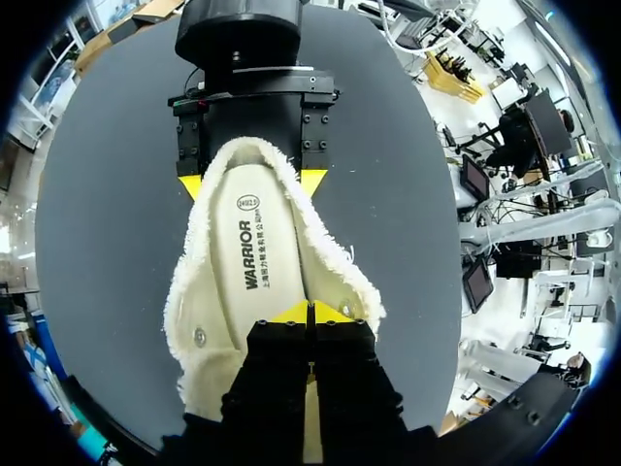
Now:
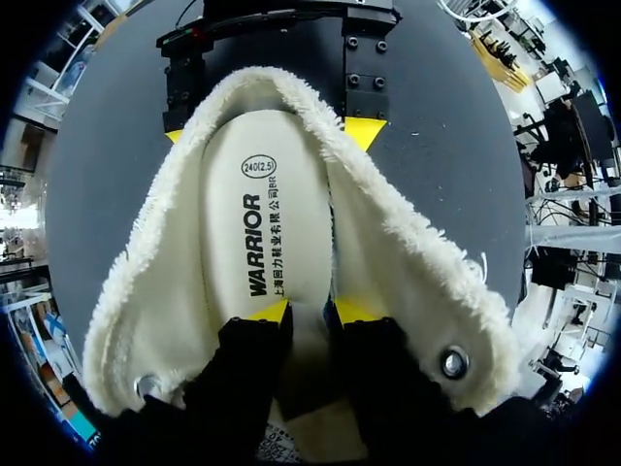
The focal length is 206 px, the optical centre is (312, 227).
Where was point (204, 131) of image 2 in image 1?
[216, 181]
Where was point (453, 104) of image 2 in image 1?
[387, 141]
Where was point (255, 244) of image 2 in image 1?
[248, 252]
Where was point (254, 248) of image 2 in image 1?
[248, 255]
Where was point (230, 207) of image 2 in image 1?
[231, 229]
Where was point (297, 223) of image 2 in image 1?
[275, 238]
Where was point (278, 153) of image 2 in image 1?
[261, 194]
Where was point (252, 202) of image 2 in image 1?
[245, 225]
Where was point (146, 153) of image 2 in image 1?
[154, 189]
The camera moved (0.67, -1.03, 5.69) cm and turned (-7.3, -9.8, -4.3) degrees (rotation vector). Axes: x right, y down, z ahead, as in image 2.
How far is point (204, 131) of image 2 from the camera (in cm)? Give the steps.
Same point in image 1: (216, 181)
Lens distortion: too large to triangulate
Estimated depth ≈ 7.2 cm
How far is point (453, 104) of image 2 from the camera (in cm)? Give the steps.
Same point in image 1: (387, 141)
Lens distortion: too large to triangulate
Estimated depth ≈ 11.9 cm
